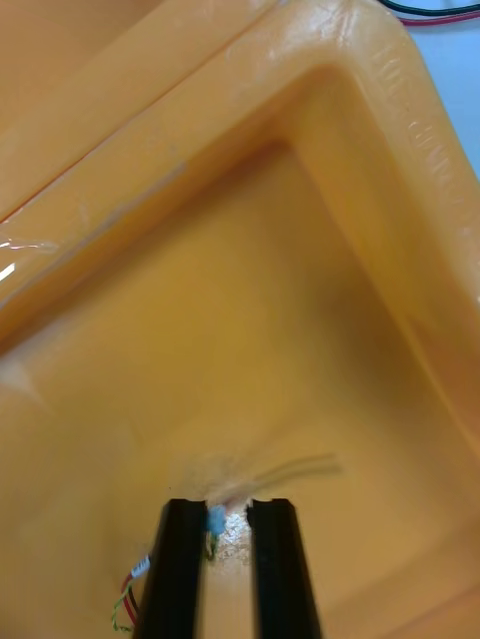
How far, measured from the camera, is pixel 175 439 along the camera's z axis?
0.19m

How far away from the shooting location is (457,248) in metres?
0.11

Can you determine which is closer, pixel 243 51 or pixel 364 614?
pixel 243 51

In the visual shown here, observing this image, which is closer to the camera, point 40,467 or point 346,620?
point 40,467

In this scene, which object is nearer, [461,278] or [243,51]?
[243,51]

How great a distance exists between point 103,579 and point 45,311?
0.485 feet

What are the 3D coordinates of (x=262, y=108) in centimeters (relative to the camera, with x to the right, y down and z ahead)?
(0.8, -5.4, 10.1)

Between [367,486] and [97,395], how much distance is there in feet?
0.47

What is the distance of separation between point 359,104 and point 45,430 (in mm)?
182

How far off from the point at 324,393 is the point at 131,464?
0.10m

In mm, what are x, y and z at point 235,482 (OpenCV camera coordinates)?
(2, 82, 197)

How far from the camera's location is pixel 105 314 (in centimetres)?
17.1

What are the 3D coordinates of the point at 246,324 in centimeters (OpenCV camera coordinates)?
(0.7, 0.3, 17.7)

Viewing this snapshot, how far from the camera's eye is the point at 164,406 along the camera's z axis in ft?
0.60

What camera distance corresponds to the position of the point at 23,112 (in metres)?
0.15

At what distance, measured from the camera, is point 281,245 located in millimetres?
169

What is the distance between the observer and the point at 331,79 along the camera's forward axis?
4.05 inches

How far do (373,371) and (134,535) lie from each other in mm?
147

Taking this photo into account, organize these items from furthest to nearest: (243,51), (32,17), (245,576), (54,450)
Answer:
(245,576) > (54,450) > (32,17) > (243,51)

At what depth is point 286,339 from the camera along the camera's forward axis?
0.590ft

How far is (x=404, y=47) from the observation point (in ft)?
0.32

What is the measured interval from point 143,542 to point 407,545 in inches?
5.65

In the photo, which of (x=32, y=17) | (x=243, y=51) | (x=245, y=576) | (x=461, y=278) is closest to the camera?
(x=243, y=51)
